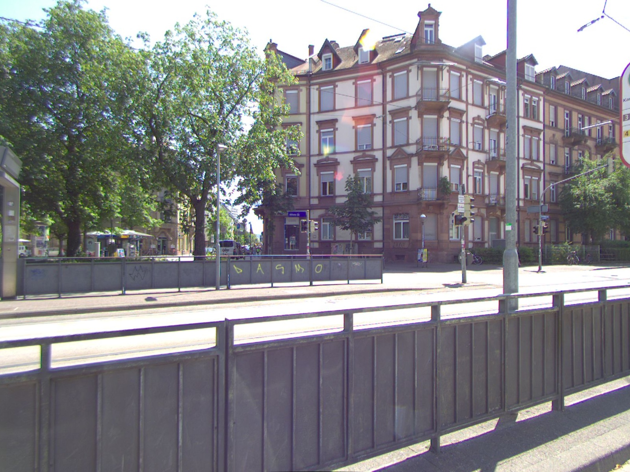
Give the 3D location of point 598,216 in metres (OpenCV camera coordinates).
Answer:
(23.61, -1.58, 32.08)

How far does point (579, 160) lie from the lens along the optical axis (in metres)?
35.9

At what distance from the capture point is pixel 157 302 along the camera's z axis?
8999 millimetres

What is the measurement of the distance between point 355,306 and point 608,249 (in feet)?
120

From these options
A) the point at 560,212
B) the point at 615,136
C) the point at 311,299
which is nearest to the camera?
the point at 615,136

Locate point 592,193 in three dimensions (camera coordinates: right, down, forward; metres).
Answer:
(23.04, -3.37, 32.01)

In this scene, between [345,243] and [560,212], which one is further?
[560,212]

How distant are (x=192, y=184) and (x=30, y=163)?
6.90m

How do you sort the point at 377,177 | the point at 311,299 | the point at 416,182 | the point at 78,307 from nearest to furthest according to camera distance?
1. the point at 78,307
2. the point at 311,299
3. the point at 416,182
4. the point at 377,177

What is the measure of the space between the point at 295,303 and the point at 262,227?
27058 mm

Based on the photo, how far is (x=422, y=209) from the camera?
98.7 feet

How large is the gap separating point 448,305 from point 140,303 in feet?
23.4

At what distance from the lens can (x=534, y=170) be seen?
3618 cm

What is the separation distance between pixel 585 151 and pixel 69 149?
154 ft

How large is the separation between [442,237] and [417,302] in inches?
863

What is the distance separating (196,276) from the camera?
37.2 feet

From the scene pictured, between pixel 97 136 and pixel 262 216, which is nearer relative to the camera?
pixel 97 136

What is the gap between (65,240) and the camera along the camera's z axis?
67.9ft

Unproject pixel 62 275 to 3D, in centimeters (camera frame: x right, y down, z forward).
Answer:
(-628, 93, 968)

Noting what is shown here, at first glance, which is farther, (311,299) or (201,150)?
(201,150)

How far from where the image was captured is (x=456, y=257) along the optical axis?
15503 mm

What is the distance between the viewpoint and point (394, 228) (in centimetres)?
3171

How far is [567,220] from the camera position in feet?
118
